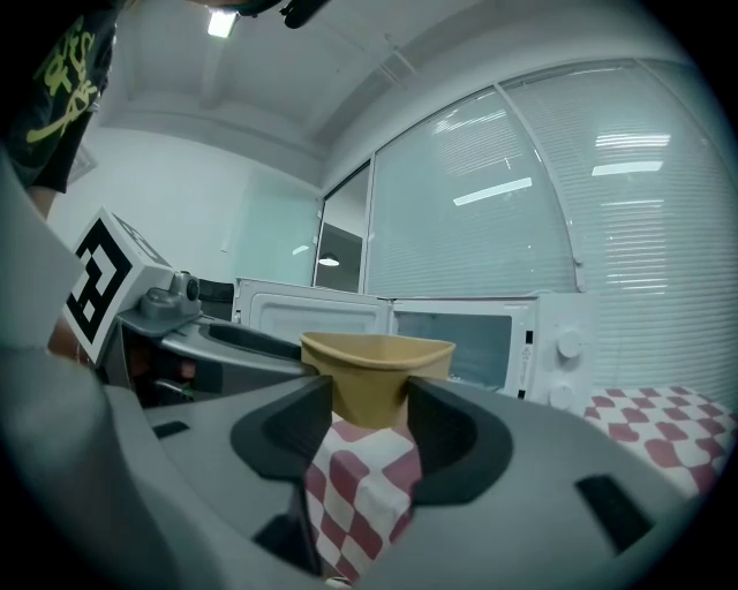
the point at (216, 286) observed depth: 43 inches
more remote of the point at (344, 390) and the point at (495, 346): the point at (495, 346)
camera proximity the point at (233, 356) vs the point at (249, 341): the point at (233, 356)
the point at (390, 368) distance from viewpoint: 4 inches
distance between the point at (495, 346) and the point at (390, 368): 22 inches
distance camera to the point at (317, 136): 79 inches
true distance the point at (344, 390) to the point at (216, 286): 60 inches
